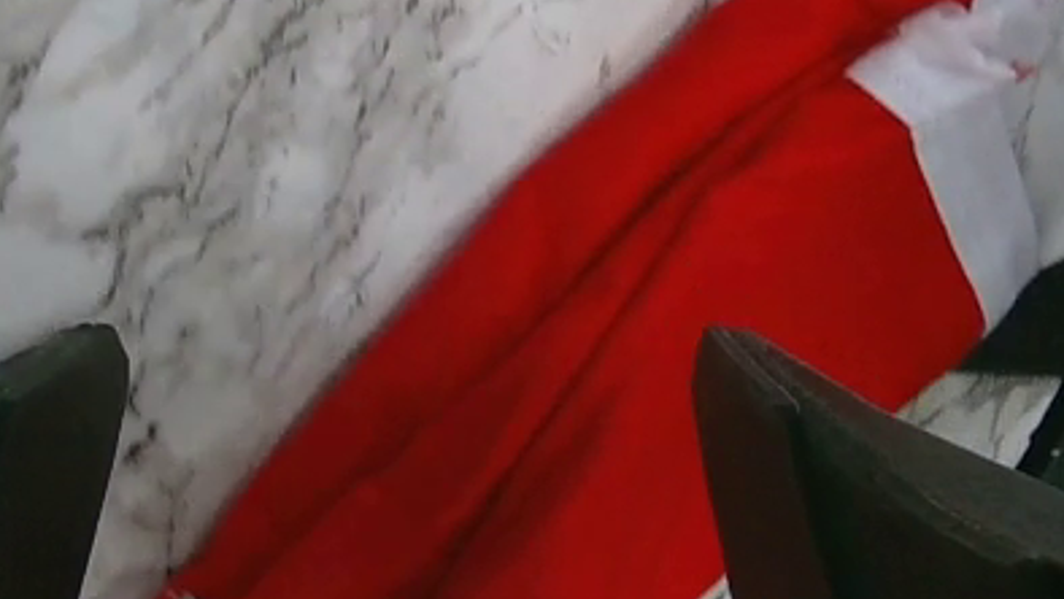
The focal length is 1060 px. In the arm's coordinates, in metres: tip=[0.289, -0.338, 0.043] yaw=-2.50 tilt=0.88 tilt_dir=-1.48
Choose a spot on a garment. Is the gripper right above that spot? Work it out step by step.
Garment: at (476, 530)
Spot straight below the gripper: (317, 313)
Gap right in the picture: about 0.023 m
Gap up in the picture: about -0.038 m
Picture right, in the arm's axes = (cos(yaw), sin(yaw)) = (cos(-2.50), sin(-2.50)) = (-0.801, -0.598)
Picture up, in the arm's axes = (-sin(yaw), cos(yaw)) = (0.598, -0.801)
Move = gap right * picture right + gap up * picture up = 0.023 * (-0.801, -0.598) + (-0.038) * (0.598, -0.801) = (-0.041, 0.017) m
Target = tip + move = (0.289, -0.338) + (-0.041, 0.017) = (0.248, -0.321) m
Length of the move = sqrt((-0.041)^2 + 0.017^2) = 0.044 m
Lined up (within 0.02 m)? 0.044 >= 0.02, so no
